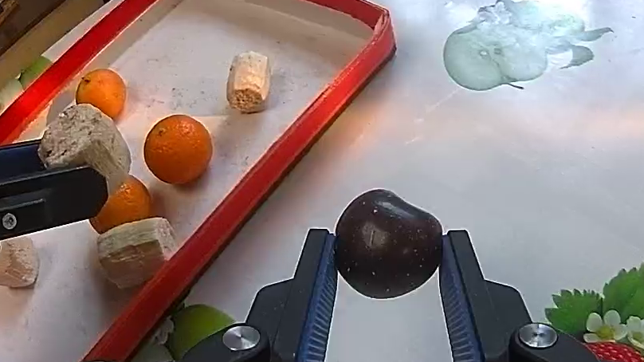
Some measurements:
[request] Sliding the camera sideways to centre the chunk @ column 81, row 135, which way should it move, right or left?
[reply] left
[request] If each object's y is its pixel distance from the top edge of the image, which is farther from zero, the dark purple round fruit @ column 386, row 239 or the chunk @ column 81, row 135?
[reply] the dark purple round fruit
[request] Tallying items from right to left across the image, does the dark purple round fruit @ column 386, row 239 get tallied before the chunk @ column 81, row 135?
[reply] yes
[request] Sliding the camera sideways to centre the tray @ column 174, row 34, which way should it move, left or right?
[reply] left
